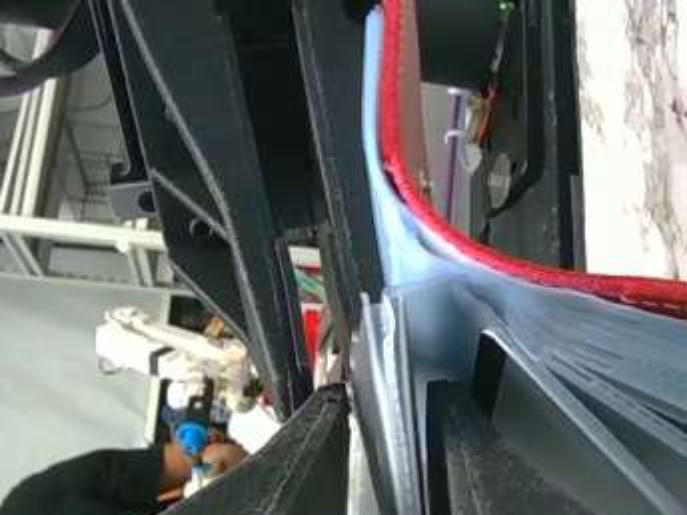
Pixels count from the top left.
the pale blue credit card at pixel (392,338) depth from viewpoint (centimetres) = 13.4
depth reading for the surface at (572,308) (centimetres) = 11.7
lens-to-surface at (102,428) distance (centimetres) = 255.3
